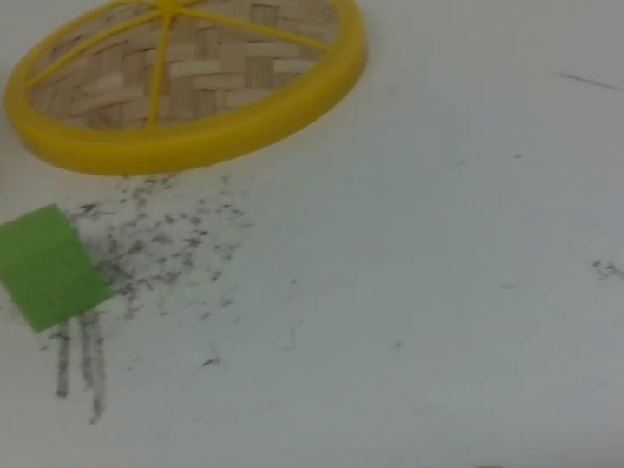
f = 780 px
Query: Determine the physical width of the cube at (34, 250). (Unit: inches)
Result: ~1.4 inches
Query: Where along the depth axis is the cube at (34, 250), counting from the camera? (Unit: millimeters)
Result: ~318 millimeters
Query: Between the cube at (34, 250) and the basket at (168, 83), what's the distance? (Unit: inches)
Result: ~5.9 inches
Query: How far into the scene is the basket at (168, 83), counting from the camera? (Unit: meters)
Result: ~0.426 meters
